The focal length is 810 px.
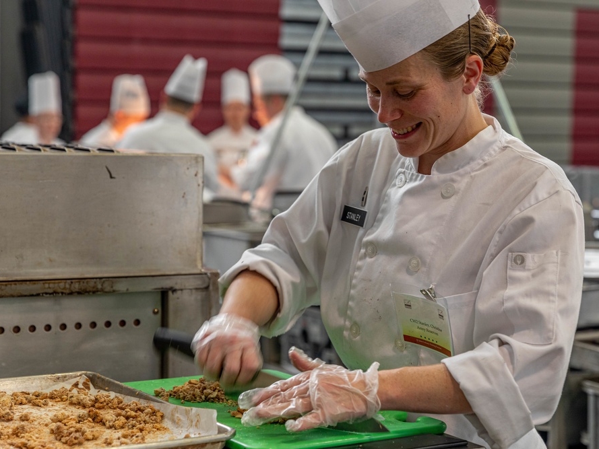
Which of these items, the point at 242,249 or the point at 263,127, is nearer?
the point at 242,249

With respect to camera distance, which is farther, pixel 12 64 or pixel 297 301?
pixel 12 64

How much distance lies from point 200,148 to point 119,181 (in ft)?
11.9

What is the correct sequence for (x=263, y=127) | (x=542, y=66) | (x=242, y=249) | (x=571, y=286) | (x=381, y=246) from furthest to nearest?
(x=542, y=66) > (x=263, y=127) > (x=242, y=249) > (x=381, y=246) > (x=571, y=286)

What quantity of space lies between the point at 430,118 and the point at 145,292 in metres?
0.69

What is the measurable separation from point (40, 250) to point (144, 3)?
15.3 ft

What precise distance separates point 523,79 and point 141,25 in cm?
328

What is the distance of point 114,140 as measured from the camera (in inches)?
232

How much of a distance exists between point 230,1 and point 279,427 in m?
5.34

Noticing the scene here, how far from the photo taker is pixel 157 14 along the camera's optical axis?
233 inches

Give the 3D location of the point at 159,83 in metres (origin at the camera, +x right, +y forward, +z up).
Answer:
(-1.04, 6.05, 1.06)

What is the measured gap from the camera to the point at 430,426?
1.19 m

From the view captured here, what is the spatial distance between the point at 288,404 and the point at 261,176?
9.63ft

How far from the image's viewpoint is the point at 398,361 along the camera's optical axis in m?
1.42

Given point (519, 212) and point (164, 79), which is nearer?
point (519, 212)

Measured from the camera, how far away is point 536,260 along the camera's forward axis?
1.22 meters

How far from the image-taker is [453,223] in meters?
1.37

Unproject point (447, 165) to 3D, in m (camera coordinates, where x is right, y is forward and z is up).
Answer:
(0.26, 1.41, 0.10)

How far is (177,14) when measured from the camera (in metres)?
5.99

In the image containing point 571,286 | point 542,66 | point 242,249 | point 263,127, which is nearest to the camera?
point 571,286

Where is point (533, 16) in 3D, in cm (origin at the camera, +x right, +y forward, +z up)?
(203, 698, 180)

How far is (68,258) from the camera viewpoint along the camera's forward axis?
1575 mm

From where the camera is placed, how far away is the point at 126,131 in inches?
218
